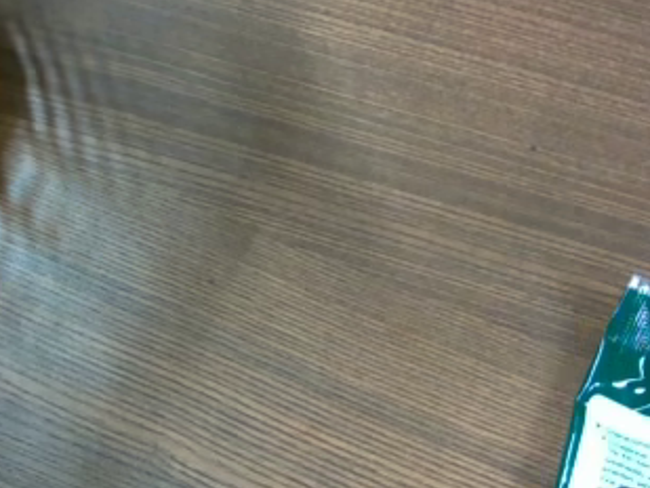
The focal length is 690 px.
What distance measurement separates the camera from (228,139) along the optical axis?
0.944 feet

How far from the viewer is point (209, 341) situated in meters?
0.261

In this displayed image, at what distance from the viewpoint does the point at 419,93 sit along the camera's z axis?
0.977ft

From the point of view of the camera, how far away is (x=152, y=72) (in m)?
0.296

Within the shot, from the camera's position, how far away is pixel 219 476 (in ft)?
0.806

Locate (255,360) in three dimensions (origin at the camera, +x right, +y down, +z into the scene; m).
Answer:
(-0.027, 0.045, 0.259)

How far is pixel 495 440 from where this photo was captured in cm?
25.5

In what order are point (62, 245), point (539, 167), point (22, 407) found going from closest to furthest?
1. point (22, 407)
2. point (62, 245)
3. point (539, 167)

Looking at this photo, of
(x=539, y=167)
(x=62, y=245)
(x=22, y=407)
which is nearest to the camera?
(x=22, y=407)

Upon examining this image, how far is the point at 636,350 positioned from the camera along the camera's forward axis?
0.258 meters

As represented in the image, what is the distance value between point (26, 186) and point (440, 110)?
0.176 meters

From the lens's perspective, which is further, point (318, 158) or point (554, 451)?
point (318, 158)

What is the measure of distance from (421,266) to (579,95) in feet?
0.328

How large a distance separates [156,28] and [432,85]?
12.2cm

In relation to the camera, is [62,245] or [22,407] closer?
[22,407]

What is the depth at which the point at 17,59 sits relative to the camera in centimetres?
29.5

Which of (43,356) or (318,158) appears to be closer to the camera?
(43,356)

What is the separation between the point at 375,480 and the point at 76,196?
16.4 cm

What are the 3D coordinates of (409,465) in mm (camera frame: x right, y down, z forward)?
(30, 81, 251)

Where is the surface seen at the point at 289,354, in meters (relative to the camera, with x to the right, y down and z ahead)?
(-0.014, 0.043, 0.261)

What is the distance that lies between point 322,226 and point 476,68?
3.77 inches

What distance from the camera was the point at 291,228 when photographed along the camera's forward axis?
277 millimetres

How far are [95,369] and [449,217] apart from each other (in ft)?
0.498
